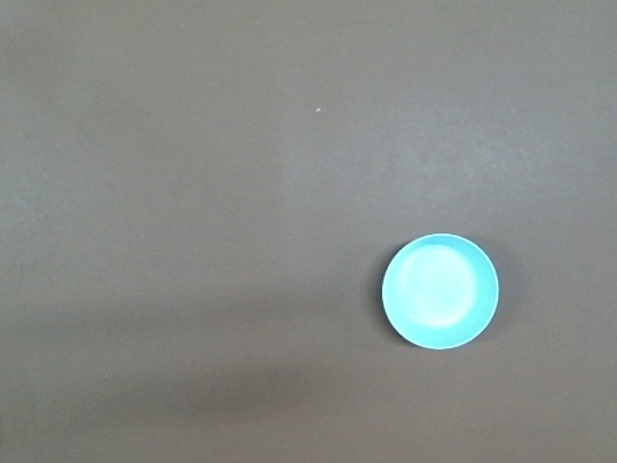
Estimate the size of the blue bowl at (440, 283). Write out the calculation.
Actual span ~ 12.3 cm
Edges: (382, 291), (498, 291)
Span in pixels = 498 - 382 = 116 px
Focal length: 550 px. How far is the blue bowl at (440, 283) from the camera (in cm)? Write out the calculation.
Distance from the camera = focal length * actual span / span in pixels = 550 * 12.3 / 116 = 58.3 cm
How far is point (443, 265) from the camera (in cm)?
59.9
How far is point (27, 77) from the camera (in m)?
0.577
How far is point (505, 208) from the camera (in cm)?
59.6
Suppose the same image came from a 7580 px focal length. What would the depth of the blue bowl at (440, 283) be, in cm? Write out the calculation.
Distance from the camera = focal length * actual span / span in pixels = 7580 * 12.3 / 116 = 803.7 cm
